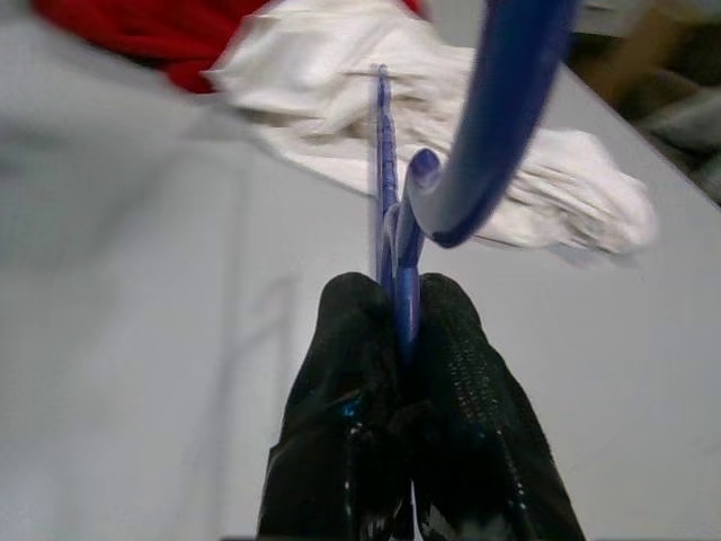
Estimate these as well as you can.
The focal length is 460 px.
Is the hook at pixel (496, 125) in excess of 3.4 centimetres from the lens? True or false?
true

how far away is point (346, 183) from the camera in this shot
A rough figure will do. Don't use digits.
thirty-six centimetres

Point (585, 140): less than 100 centimetres from camera? True or false?
true

Distance of point (316, 182) from the lens? A rough figure will do. Don't use digits.
thirty-six centimetres

